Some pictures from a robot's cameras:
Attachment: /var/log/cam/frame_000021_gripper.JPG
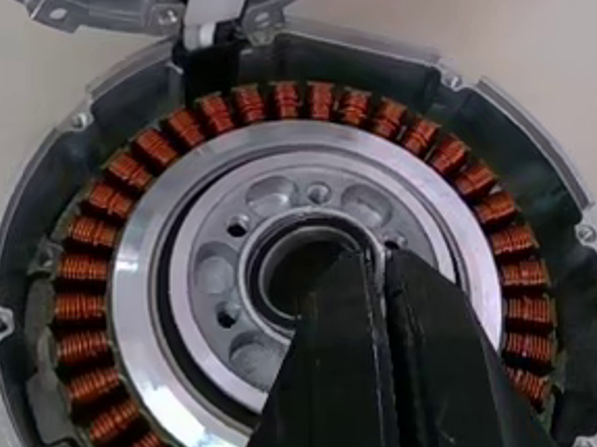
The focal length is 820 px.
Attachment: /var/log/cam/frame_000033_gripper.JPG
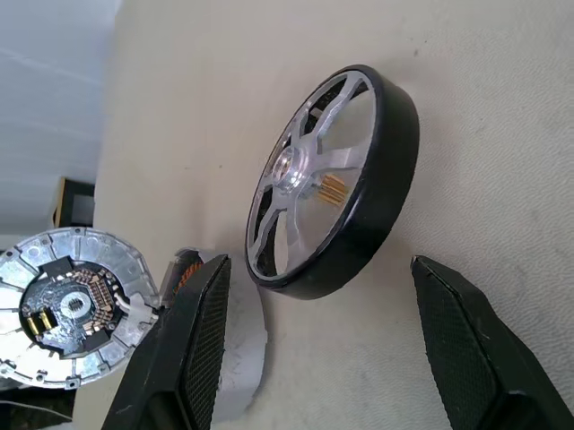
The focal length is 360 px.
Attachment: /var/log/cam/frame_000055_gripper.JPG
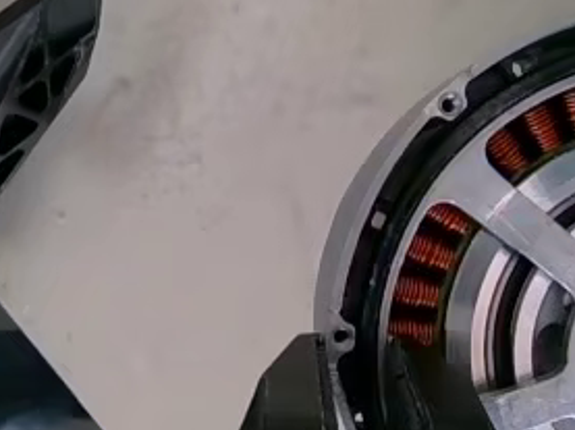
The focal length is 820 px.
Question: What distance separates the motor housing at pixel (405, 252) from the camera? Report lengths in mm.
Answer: 98 mm

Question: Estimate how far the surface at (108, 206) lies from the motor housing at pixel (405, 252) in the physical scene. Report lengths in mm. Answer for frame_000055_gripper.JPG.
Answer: 182 mm

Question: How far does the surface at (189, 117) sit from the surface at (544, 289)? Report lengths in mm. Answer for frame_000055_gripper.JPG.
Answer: 169 mm

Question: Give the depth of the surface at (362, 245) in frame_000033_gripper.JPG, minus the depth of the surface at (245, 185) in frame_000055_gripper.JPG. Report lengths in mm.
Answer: -145 mm

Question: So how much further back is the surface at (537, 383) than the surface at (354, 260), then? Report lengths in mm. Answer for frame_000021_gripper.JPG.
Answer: 31 mm

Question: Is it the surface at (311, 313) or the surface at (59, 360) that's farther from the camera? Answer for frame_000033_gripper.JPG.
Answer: the surface at (59, 360)

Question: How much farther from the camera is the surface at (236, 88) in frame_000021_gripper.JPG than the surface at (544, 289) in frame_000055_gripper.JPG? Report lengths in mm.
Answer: 44 mm

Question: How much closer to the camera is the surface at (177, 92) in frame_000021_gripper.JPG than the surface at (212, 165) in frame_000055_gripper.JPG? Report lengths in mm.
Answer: 108 mm

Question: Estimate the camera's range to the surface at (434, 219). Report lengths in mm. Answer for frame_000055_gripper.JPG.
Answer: 99 mm

